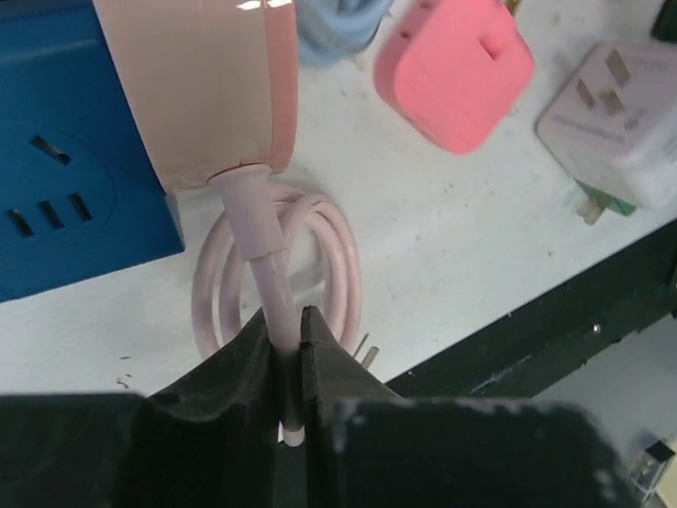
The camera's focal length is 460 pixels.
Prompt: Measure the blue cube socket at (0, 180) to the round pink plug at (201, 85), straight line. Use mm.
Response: 45 millimeters.

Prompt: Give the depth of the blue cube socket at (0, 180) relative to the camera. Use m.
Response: 0.082 meters.

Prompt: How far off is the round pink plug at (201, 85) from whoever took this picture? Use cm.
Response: 7.2 centimeters.

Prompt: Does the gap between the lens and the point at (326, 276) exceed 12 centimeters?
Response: Yes.

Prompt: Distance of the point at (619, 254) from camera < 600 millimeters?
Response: Yes.

